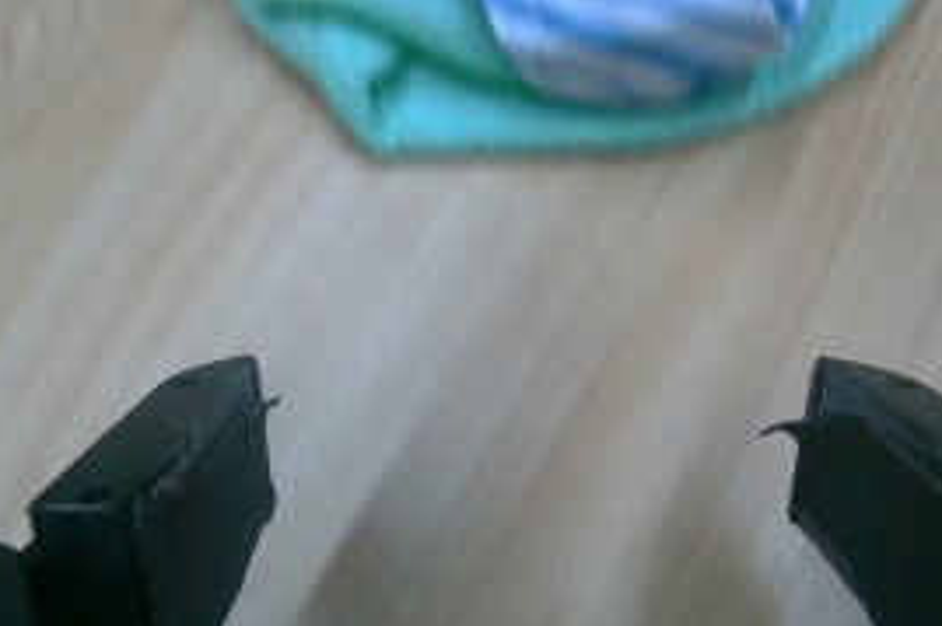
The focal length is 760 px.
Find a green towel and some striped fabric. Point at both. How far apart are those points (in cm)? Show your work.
Green towel: at (400, 57), depth ≈ 15.0 cm
Striped fabric: at (607, 50), depth ≈ 13.6 cm
Difference in the image plane ≈ 3.9 cm
Depth difference = 15.0 − 13.6 = 1.4 cm
Total distance = √(difference in the image plane² + depth difference²) = √(3.9² + 1.4²) = 4.1 cm
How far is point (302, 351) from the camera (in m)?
0.129
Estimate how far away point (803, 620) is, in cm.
11.0
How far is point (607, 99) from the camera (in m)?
0.144
